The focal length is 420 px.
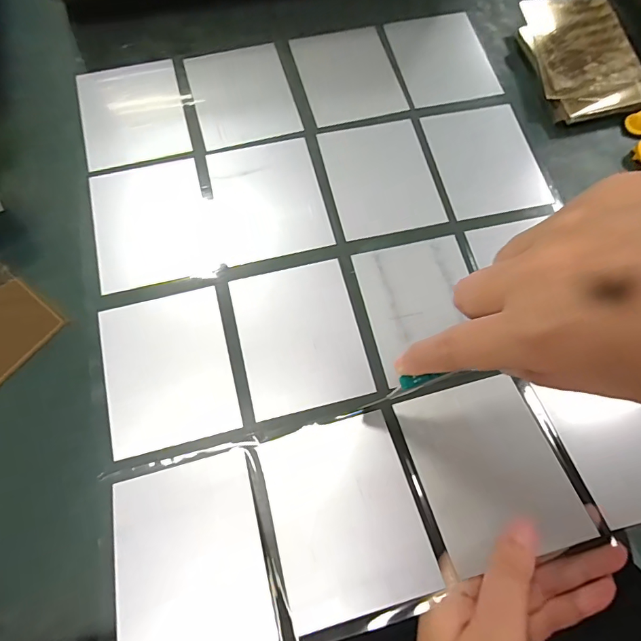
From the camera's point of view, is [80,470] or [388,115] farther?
[388,115]

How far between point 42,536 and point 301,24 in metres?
0.439

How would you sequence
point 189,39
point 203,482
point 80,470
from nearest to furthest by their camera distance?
point 80,470, point 203,482, point 189,39

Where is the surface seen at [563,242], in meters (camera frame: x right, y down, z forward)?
(0.082, -0.027, 0.144)

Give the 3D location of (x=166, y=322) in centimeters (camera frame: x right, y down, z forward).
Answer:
(-11.1, 0.2, 30.7)

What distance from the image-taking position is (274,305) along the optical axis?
0.298 metres

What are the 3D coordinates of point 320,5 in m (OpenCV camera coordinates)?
(0.000, -0.296, 0.399)

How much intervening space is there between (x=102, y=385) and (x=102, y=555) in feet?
0.323

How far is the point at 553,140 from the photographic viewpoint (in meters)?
0.347

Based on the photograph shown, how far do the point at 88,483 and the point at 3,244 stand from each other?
183 mm

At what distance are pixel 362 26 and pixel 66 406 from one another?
1.286 ft

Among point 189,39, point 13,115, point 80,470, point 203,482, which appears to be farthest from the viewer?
point 189,39

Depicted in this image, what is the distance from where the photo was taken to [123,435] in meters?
0.268

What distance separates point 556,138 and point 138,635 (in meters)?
0.446

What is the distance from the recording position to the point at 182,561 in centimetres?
26.3

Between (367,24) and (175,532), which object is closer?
(175,532)

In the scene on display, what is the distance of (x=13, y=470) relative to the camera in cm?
25.4

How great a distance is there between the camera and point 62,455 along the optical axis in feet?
0.846

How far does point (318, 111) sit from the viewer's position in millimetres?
349

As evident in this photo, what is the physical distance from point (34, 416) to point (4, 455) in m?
0.026

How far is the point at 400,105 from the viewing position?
0.358 m

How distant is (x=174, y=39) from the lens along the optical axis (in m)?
0.376

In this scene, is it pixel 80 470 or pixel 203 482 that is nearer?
pixel 80 470
